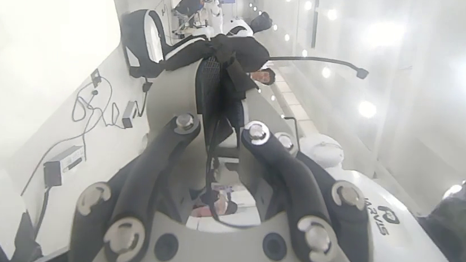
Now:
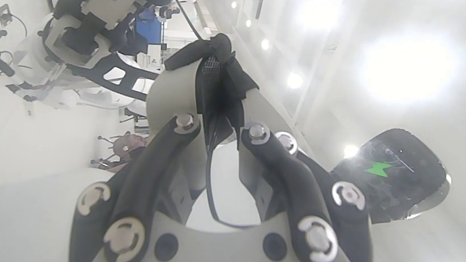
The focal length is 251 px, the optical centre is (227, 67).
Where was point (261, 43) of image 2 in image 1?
[322, 71]
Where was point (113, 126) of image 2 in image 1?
hidden
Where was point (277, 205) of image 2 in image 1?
on the gripper
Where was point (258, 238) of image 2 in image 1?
on the gripper
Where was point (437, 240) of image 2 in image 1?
out of view
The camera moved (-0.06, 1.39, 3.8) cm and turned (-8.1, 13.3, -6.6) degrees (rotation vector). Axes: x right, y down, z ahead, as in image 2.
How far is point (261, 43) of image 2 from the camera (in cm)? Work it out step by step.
In image 1: (322, 71)
Lens distortion: small
Corrected for the turn = (322, 71) rotated by (8.1, -13.3, 6.6) degrees = (261, 43)
Shift in x = 261 - 261 = 0 px, too small to triangulate
Depth ~ 645.3 cm
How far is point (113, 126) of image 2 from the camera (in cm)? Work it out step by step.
In image 1: hidden, so can't triangulate
Depth ~ 435.0 cm
